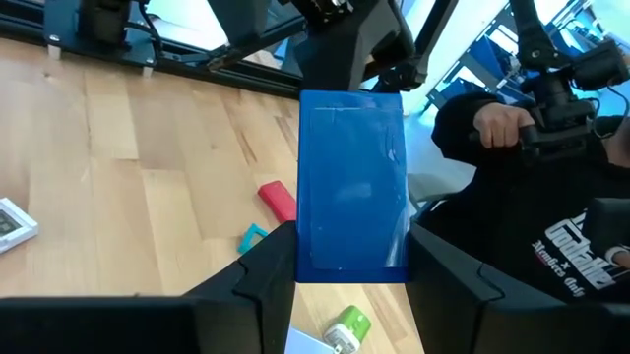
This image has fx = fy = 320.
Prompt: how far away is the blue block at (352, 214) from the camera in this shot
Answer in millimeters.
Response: 98 mm

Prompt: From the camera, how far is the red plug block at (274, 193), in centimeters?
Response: 42.4 cm

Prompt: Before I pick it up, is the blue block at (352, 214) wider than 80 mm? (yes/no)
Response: No

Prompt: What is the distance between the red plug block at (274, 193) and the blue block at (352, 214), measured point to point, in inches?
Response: 13.1 in

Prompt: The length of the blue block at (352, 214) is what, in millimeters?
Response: 60 mm

